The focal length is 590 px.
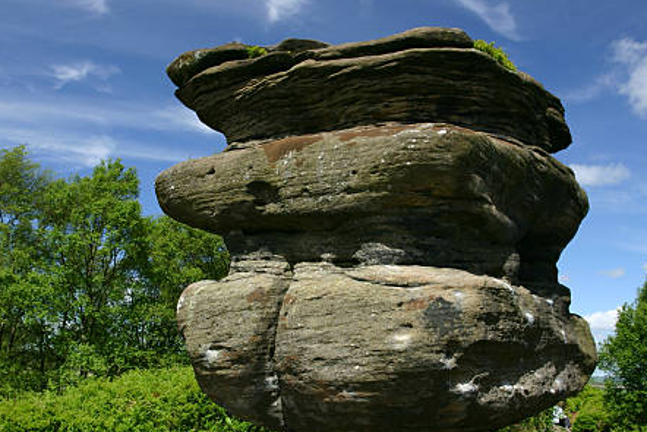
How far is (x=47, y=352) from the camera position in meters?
32.6

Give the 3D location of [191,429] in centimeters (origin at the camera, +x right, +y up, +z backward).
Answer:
(-439, -708, -1931)

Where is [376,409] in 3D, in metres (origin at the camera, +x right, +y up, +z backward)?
(0.92, -3.34, -10.19)

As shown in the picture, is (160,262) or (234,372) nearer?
(234,372)

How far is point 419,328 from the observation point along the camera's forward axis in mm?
9864

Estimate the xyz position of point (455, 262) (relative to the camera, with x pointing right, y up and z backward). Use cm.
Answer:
(257, -91, -1158)

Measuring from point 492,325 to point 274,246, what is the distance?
4640 millimetres

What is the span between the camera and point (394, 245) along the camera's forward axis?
1123 cm

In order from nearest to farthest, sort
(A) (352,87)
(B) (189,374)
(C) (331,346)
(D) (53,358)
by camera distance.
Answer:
1. (C) (331,346)
2. (A) (352,87)
3. (B) (189,374)
4. (D) (53,358)

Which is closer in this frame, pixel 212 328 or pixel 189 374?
pixel 212 328

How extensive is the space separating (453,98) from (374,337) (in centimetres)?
524

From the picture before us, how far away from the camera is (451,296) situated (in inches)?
396

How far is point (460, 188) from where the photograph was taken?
35.5ft

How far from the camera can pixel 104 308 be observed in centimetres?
3036

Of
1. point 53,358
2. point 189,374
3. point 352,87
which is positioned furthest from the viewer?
point 53,358

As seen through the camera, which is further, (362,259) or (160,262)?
(160,262)

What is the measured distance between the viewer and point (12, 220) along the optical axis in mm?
35708

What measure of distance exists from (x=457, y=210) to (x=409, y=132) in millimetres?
1739

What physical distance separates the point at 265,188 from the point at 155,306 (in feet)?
73.1

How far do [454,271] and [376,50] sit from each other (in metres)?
4.67

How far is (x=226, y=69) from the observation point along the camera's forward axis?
1335 cm

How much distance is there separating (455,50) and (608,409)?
2193cm

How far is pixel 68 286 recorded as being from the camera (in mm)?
30261
